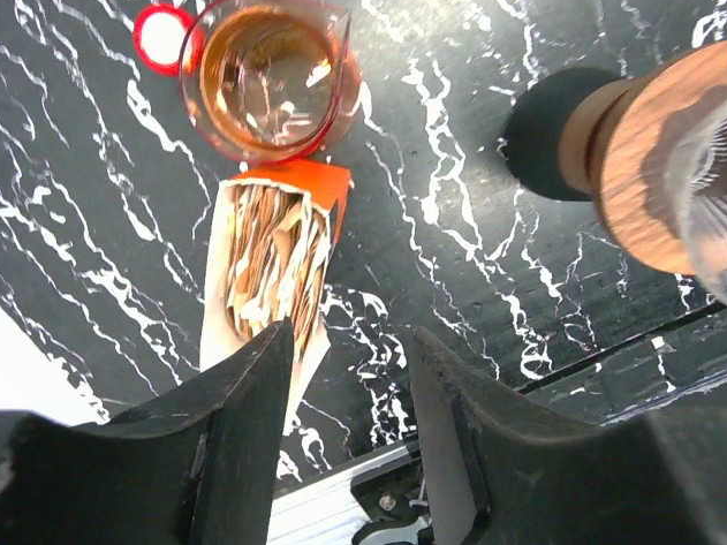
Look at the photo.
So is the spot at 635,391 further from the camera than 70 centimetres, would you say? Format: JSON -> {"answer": false}
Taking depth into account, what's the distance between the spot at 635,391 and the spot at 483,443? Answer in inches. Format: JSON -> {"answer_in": 16.9}
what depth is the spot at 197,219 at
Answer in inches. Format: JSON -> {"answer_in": 13.7}
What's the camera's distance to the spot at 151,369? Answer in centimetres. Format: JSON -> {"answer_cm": 39.5}
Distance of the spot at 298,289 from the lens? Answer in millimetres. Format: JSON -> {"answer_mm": 227}
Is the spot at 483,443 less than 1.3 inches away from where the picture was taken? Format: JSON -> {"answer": false}
